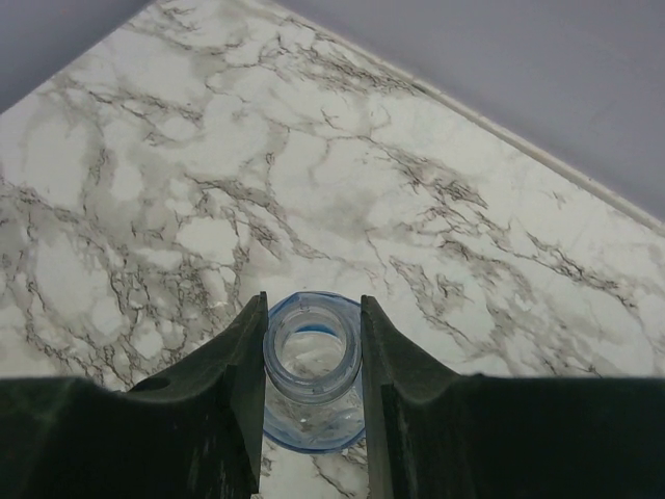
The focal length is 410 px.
Input: At what distance from the camera does point column 367, row 313 appear?
Output: approx. 121 millimeters
Input: Find the distance between point column 480, row 96 and the camera.
Output: approx. 394 millimeters
Input: What distance separates point column 482, row 183 from the camera?
Output: approx. 371 millimeters
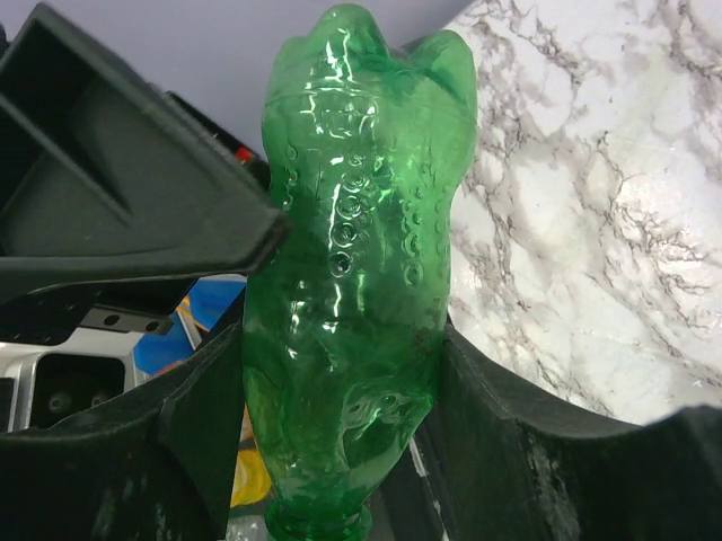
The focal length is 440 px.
Input: At what distance from the camera does point column 163, row 446 appear?
Output: approx. 72 millimeters
Input: Find the distance between point column 311, row 464 and the camera.
Output: approx. 112 millimeters
Input: What distance separates point column 67, row 24 from the camera?
Output: approx. 96 millimeters
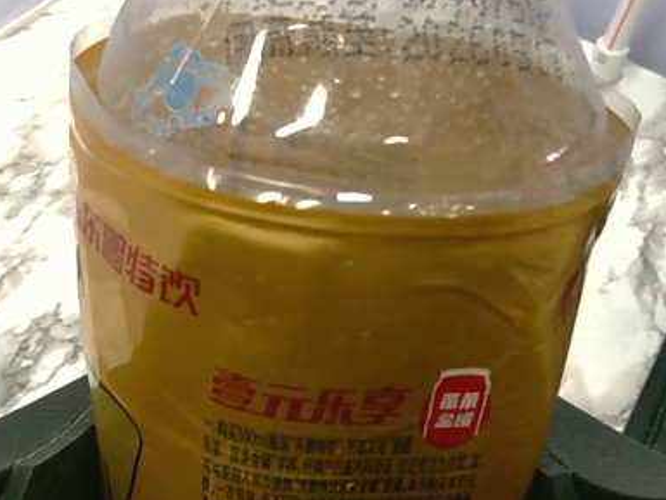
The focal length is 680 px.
Input: At what distance from the camera does point column 431, row 201 appear?
Output: approx. 63 millimeters
Input: Find the distance between point column 172, row 163 and the camera.
Output: approx. 64 millimeters
Input: What distance separates point column 99, row 18 from the camera?
Output: approx. 739 millimeters
